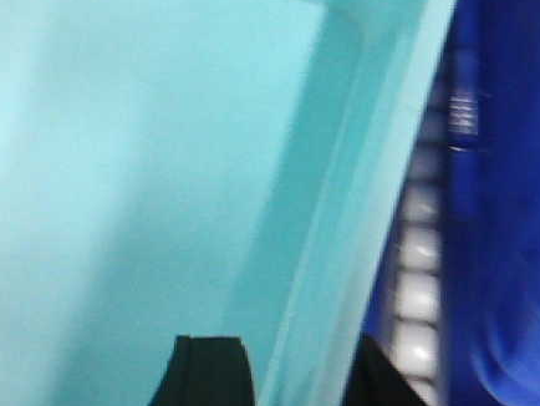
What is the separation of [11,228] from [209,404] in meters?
0.13

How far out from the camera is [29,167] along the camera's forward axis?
197 millimetres

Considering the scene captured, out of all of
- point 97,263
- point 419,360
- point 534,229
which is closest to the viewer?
point 97,263

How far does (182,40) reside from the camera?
0.20 m

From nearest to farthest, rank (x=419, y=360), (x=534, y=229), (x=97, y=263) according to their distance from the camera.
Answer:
1. (x=97, y=263)
2. (x=534, y=229)
3. (x=419, y=360)

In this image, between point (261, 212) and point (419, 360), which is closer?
point (261, 212)

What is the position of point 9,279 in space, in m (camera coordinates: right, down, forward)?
(-0.083, 0.024, 0.196)

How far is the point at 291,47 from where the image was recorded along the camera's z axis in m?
0.21

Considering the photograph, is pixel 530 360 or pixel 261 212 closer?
pixel 261 212

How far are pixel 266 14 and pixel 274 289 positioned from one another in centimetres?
9.4

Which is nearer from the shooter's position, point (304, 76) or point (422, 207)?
point (304, 76)

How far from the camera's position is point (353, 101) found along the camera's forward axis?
0.681 feet

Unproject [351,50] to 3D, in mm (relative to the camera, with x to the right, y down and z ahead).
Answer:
(29, -54, 217)

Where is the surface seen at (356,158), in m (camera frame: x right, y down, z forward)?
(0.024, -0.012, 0.173)

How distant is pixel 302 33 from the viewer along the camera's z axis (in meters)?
0.21

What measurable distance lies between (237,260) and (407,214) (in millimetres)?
255

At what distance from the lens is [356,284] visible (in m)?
0.10

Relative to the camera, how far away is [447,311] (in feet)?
1.29

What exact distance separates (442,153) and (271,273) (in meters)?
0.28

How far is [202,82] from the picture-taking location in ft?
0.66

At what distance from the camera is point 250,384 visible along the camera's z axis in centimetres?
9.7

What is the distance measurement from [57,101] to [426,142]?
323 millimetres
